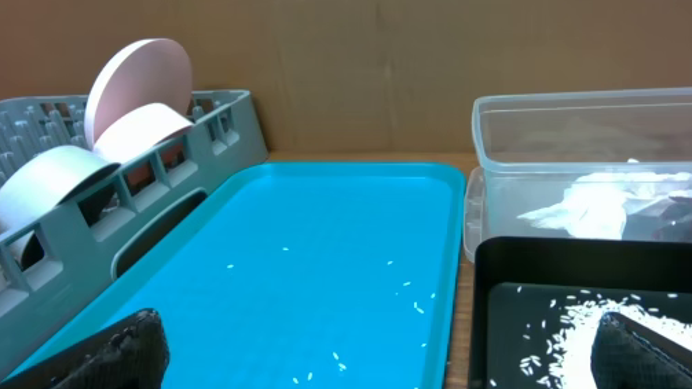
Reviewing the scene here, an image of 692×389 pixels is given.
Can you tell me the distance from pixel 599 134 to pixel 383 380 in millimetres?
356

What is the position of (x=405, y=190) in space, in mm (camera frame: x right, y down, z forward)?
(72, -5, 534)

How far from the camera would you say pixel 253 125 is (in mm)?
665

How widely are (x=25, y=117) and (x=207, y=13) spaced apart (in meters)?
0.417

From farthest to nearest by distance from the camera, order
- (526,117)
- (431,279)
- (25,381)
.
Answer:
(526,117)
(431,279)
(25,381)

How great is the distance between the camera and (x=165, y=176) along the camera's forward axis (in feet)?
1.634

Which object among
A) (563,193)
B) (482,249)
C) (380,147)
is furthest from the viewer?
(380,147)

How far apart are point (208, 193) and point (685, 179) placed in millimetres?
489

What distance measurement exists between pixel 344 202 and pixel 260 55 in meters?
0.264

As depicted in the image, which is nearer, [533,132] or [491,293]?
[491,293]

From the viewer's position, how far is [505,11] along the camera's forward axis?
510mm

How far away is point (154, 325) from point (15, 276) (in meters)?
0.327

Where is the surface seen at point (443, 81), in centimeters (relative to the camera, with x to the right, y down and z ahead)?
(13.0, -14.9, 57.6)

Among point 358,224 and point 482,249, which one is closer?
point 482,249

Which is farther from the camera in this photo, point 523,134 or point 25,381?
point 523,134

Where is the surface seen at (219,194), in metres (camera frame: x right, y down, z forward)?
(-0.155, -0.001, 0.563)

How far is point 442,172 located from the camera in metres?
0.538

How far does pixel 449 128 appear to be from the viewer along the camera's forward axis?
1.993ft

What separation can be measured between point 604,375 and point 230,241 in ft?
1.420

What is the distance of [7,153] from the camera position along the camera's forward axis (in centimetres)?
74.2

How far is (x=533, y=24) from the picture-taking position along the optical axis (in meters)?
0.508

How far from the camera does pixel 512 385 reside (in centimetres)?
28.3

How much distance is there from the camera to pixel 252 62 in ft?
2.118
